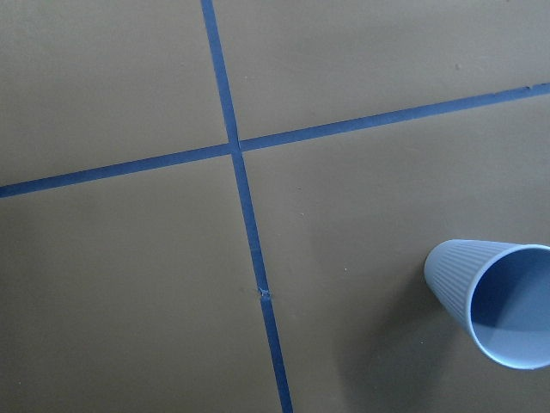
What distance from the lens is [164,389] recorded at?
356mm

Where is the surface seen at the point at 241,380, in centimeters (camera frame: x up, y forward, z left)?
(-15.4, 35.8, 3.0)

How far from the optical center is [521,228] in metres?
0.354

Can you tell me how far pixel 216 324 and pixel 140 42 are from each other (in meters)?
0.250

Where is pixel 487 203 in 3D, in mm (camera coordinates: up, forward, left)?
(5, 352, -187)

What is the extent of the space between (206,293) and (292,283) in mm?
76

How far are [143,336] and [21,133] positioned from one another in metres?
0.203

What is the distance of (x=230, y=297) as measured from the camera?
352 millimetres

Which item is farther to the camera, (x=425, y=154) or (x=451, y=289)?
(x=425, y=154)

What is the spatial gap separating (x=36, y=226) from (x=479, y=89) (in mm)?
400

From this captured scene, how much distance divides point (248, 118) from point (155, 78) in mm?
85

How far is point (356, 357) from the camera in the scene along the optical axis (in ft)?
1.179

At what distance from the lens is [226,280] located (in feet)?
1.153

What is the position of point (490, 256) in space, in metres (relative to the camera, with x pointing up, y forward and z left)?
(-0.031, 0.257, -0.138)

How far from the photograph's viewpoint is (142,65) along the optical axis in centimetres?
33.7

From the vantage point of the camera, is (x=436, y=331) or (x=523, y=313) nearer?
(x=523, y=313)

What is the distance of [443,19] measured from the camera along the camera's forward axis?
0.340 meters

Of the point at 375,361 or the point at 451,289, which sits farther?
the point at 375,361

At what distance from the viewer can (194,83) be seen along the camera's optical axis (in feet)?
1.112

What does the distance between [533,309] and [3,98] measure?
0.452m

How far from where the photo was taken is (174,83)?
0.339m
